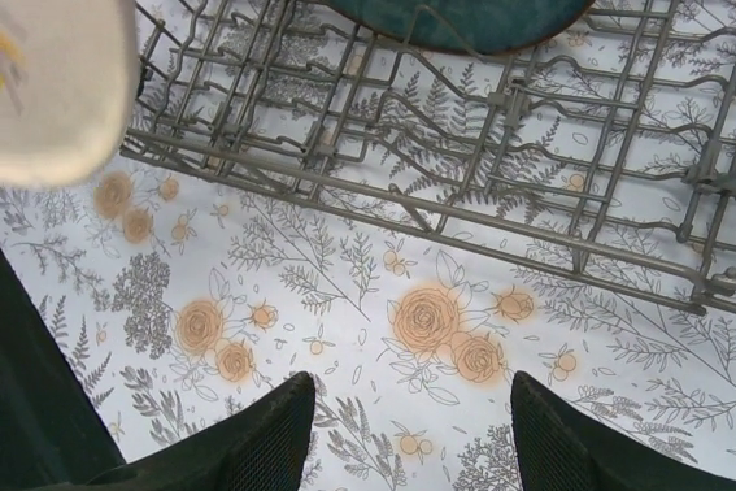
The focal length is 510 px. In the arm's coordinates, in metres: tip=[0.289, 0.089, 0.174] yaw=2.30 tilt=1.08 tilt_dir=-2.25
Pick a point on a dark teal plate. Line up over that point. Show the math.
Dark teal plate: pixel (495, 26)
Spot straight below the gripper: (491, 397)
Gap right in the picture ≈ 0.013 m
Gap up in the picture ≈ 0.216 m
Picture right, in the arm's axes = (cos(yaw), sin(yaw)) = (cos(2.30), sin(2.30)) = (-0.666, 0.746)
Picture up, in the arm's axes = (-sin(yaw), cos(yaw)) = (-0.746, -0.666)
Move = gap right × picture right + gap up × picture up = 0.013 × (-0.666, 0.746) + 0.216 × (-0.746, -0.666) = (-0.170, -0.134) m
Goal = tip + move = (0.289, 0.089) + (-0.170, -0.134) = (0.119, -0.045) m
Length of the move = √((-0.170)² + (-0.134)²) = 0.216 m
Lined up before moving (within 0.02 m)? 0.216 ≥ 0.02, so no
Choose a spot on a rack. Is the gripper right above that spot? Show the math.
Rack: pixel (641, 156)
Spot straight below the gripper: (491, 397)
Gap right in the picture ≈ 0.092 m
Gap up in the picture ≈ 0.138 m
Picture right, in the arm's axes = (cos(yaw), sin(yaw)) = (cos(2.30), sin(2.30)) = (-0.666, 0.746)
Picture up, in the arm's axes = (-sin(yaw), cos(yaw)) = (-0.746, -0.666)
Move = gap right × picture right + gap up × picture up = 0.092 × (-0.666, 0.746) + 0.138 × (-0.746, -0.666) = (-0.164, -0.023) m
Goal = tip + move = (0.289, 0.089) + (-0.164, -0.023) = (0.125, 0.066) m
Length of the move = √((-0.164)² + (-0.023)²) = 0.166 m
Lined up (within 0.02 m)? 0.166 ≥ 0.02, so no
